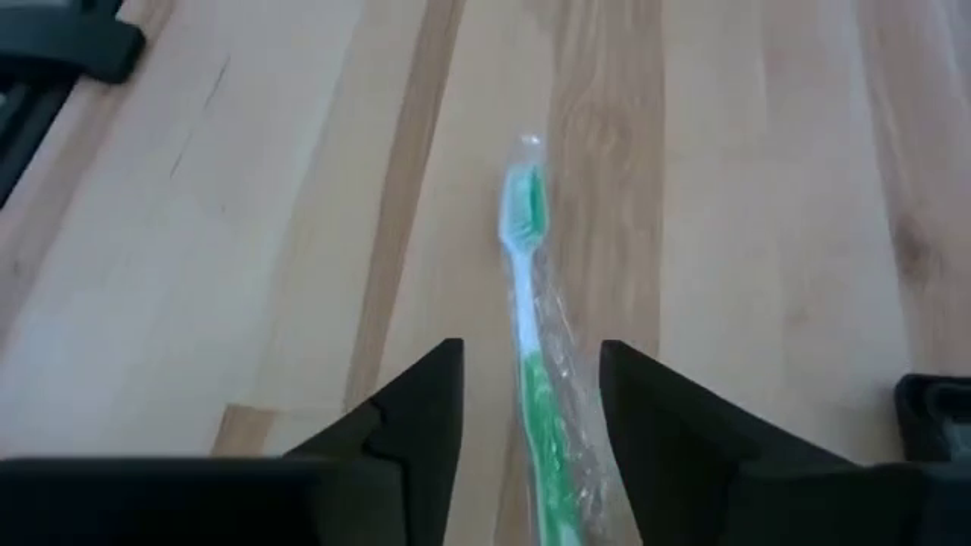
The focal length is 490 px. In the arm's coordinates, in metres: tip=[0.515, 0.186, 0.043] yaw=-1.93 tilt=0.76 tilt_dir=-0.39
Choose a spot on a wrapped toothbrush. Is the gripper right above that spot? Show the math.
Wrapped toothbrush: at (530, 325)
Spot straight below the gripper: (512, 394)
Gap right in the picture ≈ 0.006 m
Gap up in the picture ≈ 0.023 m
Picture right, in the arm's axes = (cos(yaw), sin(yaw)) = (cos(-1.93), sin(-1.93)) = (-0.352, -0.936)
Picture up, in the arm's axes = (-sin(yaw), cos(yaw)) = (0.936, -0.352)
Move = gap right · picture right + gap up · picture up = 0.006 · (-0.352, -0.936) + 0.023 · (0.936, -0.352) = (0.019, -0.014) m
Goal = tip + move = (0.515, 0.186) + (0.019, -0.014) = (0.534, 0.172) m
Distance to move = √(0.019² + (-0.014)²) = 0.024 m
Lined up (within 0.02 m)? 0.024 ≥ 0.02, so no
